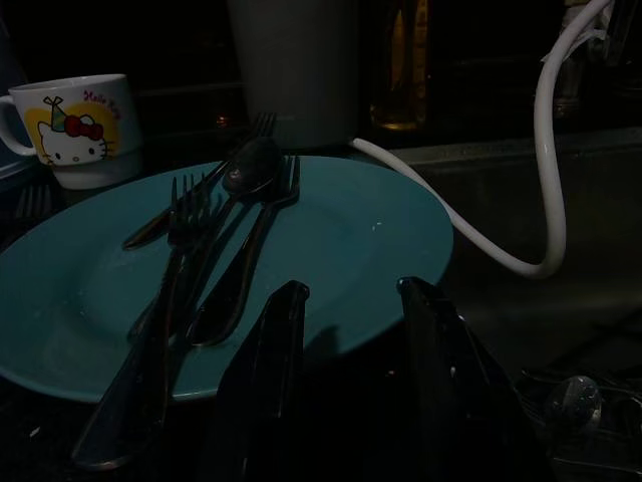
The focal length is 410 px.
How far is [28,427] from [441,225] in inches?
6.80

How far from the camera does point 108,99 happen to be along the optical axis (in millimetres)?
317

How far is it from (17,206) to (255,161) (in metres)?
0.180

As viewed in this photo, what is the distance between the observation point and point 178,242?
0.217 metres

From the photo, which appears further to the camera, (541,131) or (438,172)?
(438,172)

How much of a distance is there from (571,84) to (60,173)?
19.85 inches

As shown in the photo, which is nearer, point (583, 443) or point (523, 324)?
point (583, 443)

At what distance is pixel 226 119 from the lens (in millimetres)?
467

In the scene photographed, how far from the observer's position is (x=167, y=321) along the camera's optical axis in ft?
0.434

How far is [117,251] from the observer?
0.740 feet

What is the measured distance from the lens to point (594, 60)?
0.404m

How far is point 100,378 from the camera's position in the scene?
12.7 centimetres

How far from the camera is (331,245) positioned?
0.211 meters

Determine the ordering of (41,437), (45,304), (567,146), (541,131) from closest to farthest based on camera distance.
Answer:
(41,437) < (45,304) < (541,131) < (567,146)

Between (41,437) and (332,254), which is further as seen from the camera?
(332,254)

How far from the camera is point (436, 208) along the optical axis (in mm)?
195

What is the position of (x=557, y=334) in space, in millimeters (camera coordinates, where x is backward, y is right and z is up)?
(-458, 260, -111)

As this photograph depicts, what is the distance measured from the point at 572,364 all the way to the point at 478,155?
23.8 centimetres

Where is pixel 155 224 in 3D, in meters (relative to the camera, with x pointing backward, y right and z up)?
(-0.238, -0.099, 0.007)

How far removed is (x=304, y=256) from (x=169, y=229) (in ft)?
0.286

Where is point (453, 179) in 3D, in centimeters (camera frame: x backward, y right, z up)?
(-41.1, 12.8, 5.7)

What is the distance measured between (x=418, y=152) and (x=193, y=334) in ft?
1.058

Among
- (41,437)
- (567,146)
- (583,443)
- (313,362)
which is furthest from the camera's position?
(567,146)
